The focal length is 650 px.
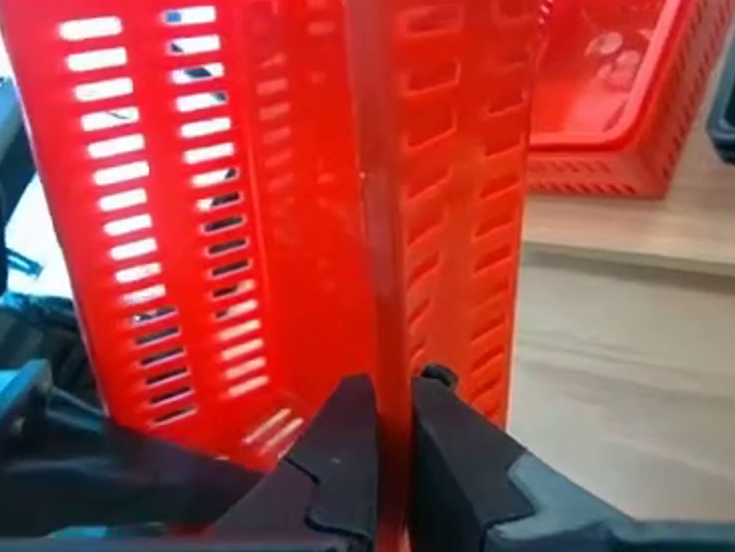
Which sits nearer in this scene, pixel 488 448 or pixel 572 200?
pixel 488 448

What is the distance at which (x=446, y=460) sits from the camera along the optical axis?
7.5 centimetres

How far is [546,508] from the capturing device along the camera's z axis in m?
0.064

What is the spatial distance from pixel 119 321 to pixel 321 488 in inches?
4.99

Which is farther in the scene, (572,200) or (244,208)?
(572,200)

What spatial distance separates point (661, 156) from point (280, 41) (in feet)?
0.737

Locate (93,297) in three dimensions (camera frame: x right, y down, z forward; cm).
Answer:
(-7.4, 0.6, 17.2)

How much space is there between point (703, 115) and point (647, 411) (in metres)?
0.158

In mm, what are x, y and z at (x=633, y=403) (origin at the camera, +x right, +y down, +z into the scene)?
(117, 57, 297)

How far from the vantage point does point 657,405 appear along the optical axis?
0.291 meters

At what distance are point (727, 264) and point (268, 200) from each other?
0.220 metres

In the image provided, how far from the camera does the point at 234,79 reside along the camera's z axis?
182mm

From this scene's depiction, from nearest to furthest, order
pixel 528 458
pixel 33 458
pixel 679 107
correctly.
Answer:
pixel 528 458 < pixel 33 458 < pixel 679 107

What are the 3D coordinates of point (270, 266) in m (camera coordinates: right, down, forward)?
(-0.029, -0.003, 0.194)

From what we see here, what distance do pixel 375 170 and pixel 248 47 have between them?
0.113 meters

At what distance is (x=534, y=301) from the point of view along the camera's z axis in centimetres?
35.3

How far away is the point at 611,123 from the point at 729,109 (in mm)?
88

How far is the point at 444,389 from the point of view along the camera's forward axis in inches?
3.87

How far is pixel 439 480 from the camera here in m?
0.075

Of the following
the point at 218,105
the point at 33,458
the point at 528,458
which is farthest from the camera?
the point at 218,105

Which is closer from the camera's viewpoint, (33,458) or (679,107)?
(33,458)

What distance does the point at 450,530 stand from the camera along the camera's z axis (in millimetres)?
71

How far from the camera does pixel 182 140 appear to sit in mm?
178
